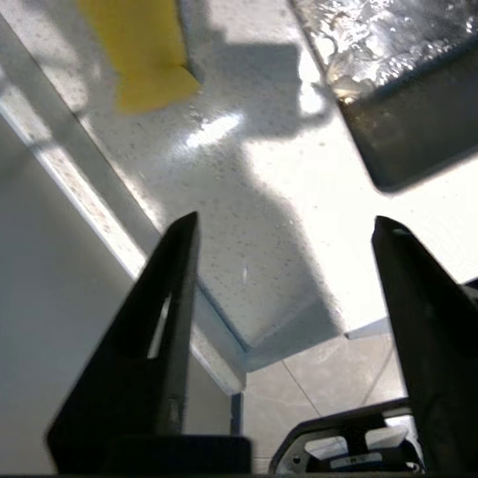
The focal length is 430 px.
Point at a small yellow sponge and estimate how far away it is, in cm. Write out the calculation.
Pixel: (134, 24)
Edges: (108, 56), (182, 37)
Apparent size = sqrt((182 - 108)^2 + (56 - 37)^2) = 76 px
Real size: about 4.5 cm
Depth = focal length * real size / apparent size = 430 * 4.5 / 76 = 25.5 cm
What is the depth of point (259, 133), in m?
0.29
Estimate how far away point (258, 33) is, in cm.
26.1
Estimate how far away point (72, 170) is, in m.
0.26
